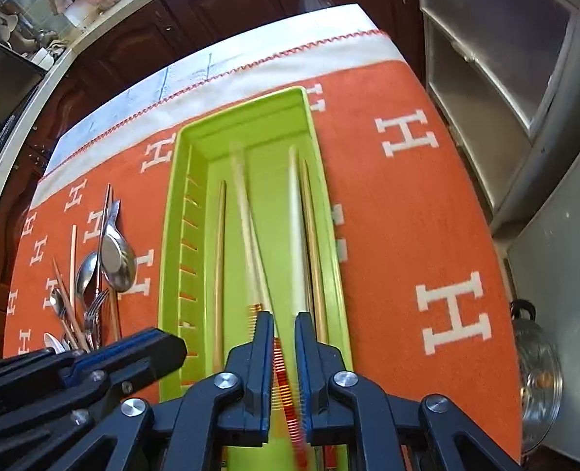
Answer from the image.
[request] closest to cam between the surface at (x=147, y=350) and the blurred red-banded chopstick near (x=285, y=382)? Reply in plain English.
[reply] The nearer one is the surface at (x=147, y=350).
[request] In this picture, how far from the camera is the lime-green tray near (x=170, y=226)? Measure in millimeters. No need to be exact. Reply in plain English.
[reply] Depth: 202 mm.
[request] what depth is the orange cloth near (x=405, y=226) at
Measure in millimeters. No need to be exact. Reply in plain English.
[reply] Depth: 196 mm.
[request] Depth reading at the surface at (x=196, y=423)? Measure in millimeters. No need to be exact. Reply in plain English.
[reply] 58 mm or so.
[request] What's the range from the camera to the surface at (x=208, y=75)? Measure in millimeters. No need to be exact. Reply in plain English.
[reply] Roughly 361 mm from the viewpoint.
